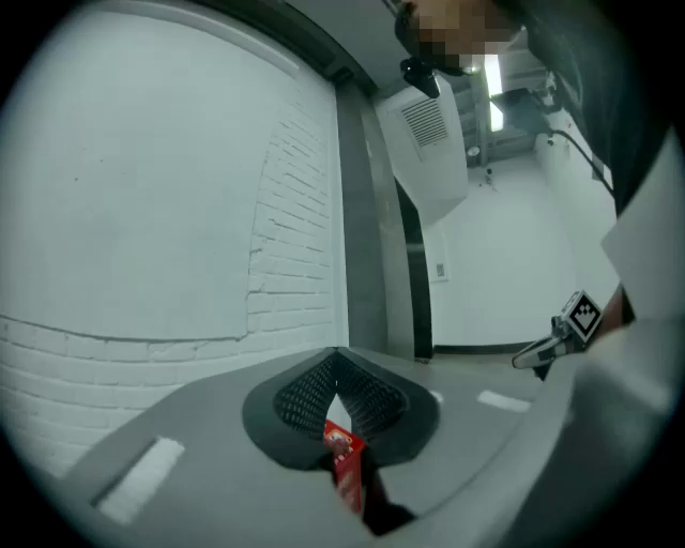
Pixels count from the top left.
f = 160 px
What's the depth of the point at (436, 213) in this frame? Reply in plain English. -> The image puts the point at (436, 213) at a depth of 4.06 m.
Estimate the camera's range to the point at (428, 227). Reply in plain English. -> Along the camera's viewing axis, the point at (428, 227) is 4.54 m out.
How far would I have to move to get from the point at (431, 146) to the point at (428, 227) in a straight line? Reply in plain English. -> Straight-line distance, the point at (431, 146) to the point at (428, 227): 2.80 m.
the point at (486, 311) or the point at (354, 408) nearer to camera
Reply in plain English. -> Of the point at (486, 311) and the point at (354, 408), the lower depth value goes to the point at (354, 408).
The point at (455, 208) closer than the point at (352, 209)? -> no
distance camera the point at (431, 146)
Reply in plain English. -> Along the camera's viewing axis, the point at (431, 146) is 2.10 m out.
